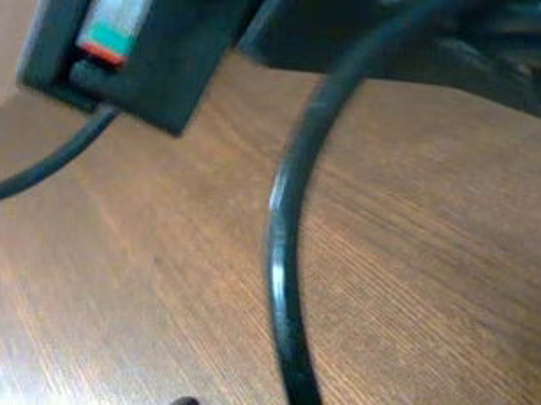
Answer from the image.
viewer distance to pixel (96, 326)	353 mm
viewer distance to pixel (41, 198)	507 mm
viewer distance to pixel (140, 284)	362 mm
viewer distance to pixel (305, 7)	99 mm
